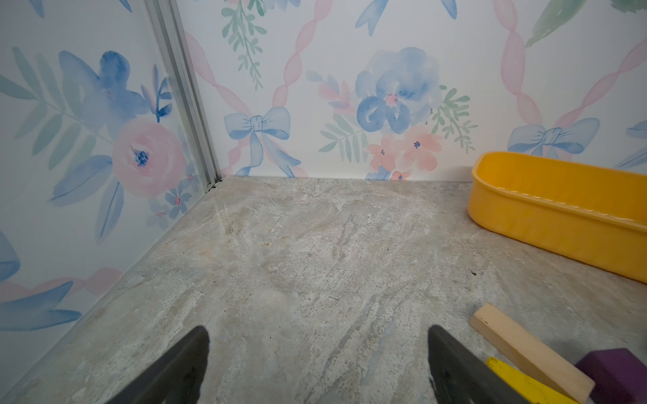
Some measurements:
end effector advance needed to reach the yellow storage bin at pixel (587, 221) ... 5.8 inches.
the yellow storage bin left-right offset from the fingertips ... 11.4 inches right.
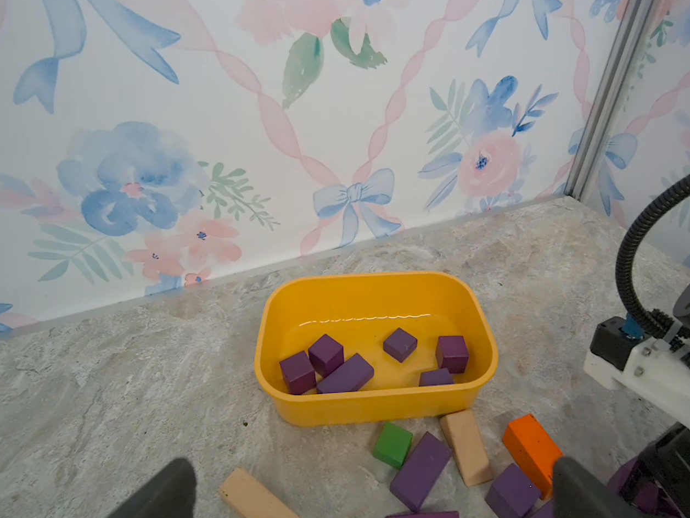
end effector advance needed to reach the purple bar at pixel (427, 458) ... 6.5 inches.
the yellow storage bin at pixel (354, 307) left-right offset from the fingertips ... 1.0 inches left.
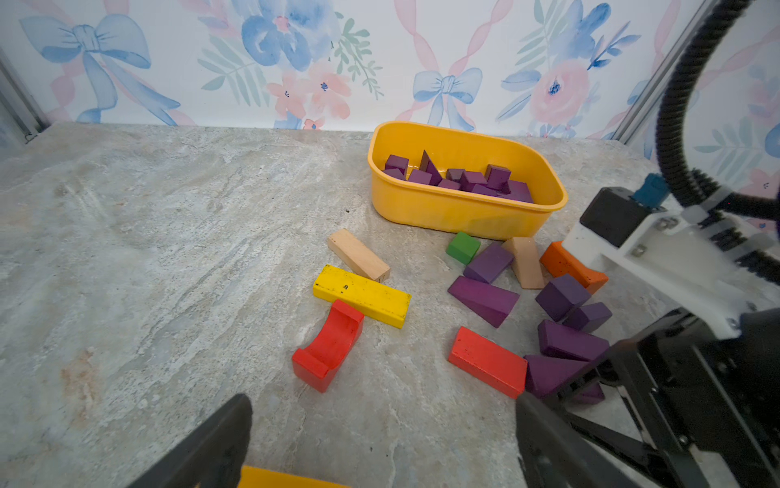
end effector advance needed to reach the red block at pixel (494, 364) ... 3.9 inches.
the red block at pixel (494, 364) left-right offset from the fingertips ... 3.6 inches right.
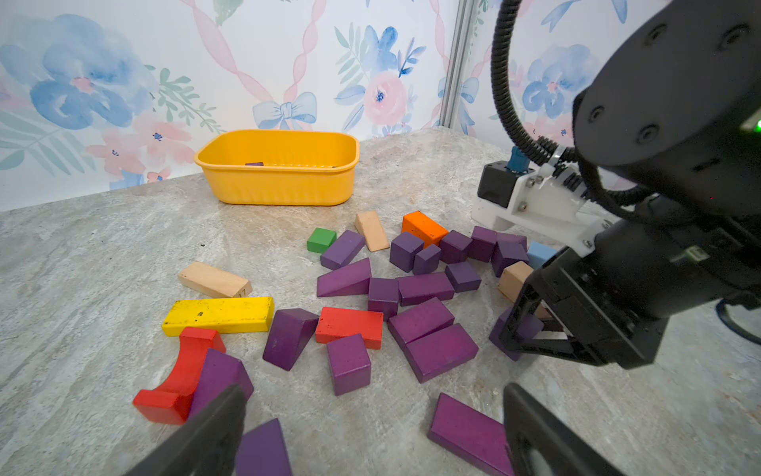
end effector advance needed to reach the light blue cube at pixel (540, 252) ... 8.5 inches.
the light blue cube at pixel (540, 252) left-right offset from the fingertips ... 7.7 inches right.
